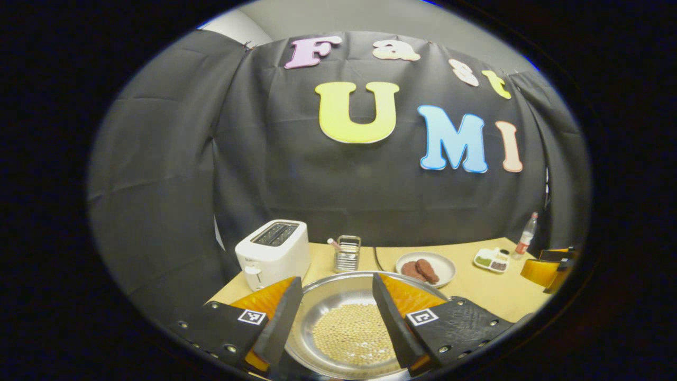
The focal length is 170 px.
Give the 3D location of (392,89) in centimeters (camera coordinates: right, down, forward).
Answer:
(23.8, -52.3, 57.6)

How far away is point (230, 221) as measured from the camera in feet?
2.386

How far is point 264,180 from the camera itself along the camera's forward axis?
2.287 ft

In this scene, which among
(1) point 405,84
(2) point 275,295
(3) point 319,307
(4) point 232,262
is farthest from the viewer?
(4) point 232,262

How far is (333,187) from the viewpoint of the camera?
26.66 inches

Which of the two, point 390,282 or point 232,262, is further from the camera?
point 232,262

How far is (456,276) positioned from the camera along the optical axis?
1.299ft

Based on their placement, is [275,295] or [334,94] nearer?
[275,295]

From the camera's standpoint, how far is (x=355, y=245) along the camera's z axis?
20.99 inches

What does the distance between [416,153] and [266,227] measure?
2.052ft

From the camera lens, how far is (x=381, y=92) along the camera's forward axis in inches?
23.02

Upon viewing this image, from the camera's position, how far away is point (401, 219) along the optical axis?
675 mm

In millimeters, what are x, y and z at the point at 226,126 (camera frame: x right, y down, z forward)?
(-572, -396, 657)

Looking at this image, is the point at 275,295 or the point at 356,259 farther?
the point at 356,259

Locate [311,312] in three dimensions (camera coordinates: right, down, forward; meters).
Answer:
(-0.056, 0.279, 0.268)

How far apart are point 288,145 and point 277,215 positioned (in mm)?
349

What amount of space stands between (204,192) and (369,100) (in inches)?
34.22

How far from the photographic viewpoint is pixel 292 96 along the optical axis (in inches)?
24.45

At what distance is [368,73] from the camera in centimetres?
57.7

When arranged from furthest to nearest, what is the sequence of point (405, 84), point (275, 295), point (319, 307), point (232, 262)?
point (232, 262) → point (405, 84) → point (319, 307) → point (275, 295)

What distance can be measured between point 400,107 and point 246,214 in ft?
2.916

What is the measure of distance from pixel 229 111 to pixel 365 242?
1.004 meters

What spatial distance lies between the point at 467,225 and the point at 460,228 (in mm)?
45
